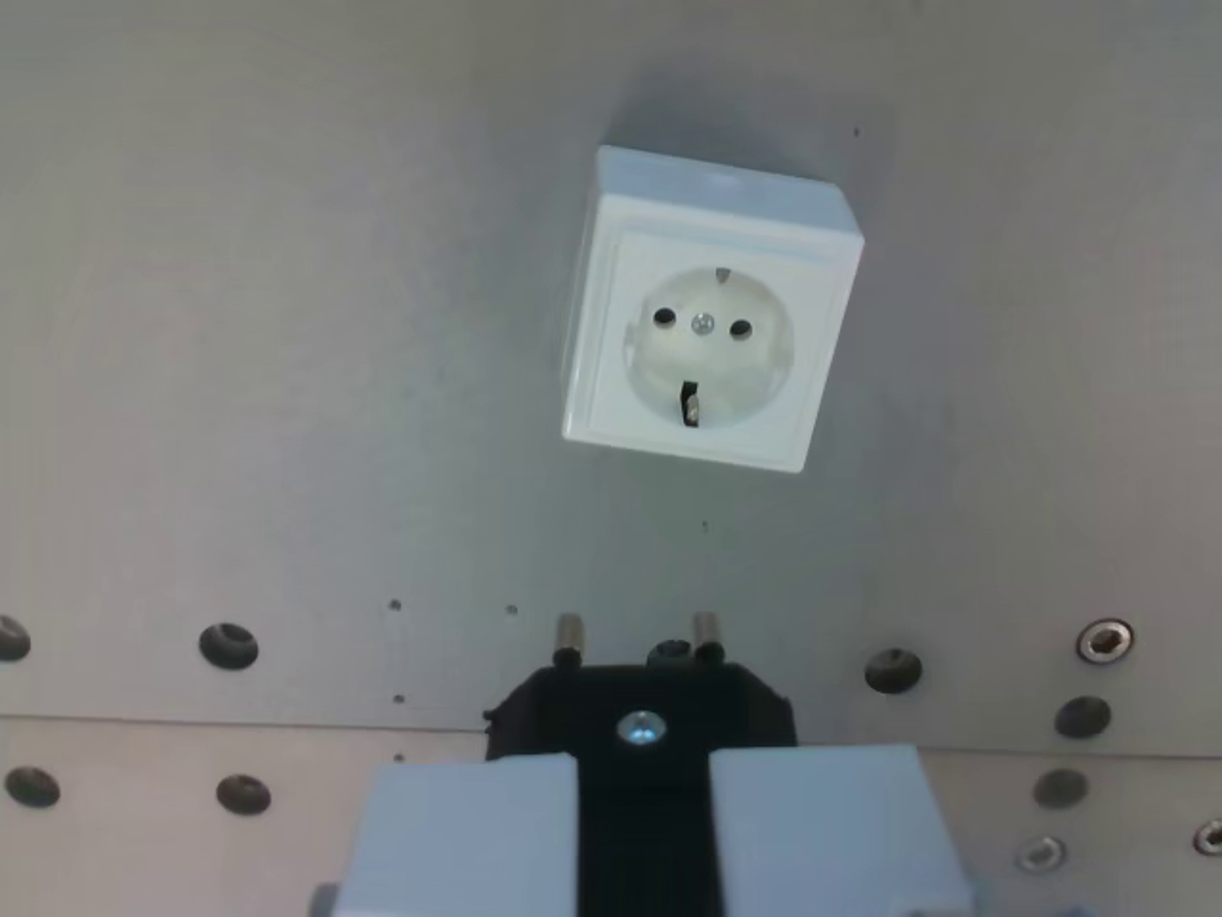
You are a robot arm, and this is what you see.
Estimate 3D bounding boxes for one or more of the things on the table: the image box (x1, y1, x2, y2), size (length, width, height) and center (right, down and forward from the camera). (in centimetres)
1. white power socket: [563, 147, 863, 472], [6.2, 6.1, 5.1], [2.2, -3.9, 28.7] cm

